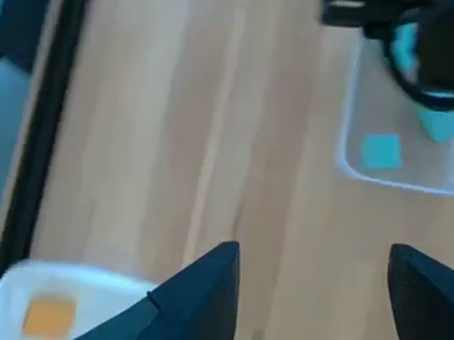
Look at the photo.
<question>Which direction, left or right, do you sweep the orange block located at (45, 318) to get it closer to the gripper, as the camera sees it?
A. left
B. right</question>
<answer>B</answer>
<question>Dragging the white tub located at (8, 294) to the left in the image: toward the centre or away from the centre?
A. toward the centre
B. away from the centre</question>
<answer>B</answer>
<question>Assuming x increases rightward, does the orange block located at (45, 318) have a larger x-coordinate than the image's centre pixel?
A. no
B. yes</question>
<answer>A</answer>
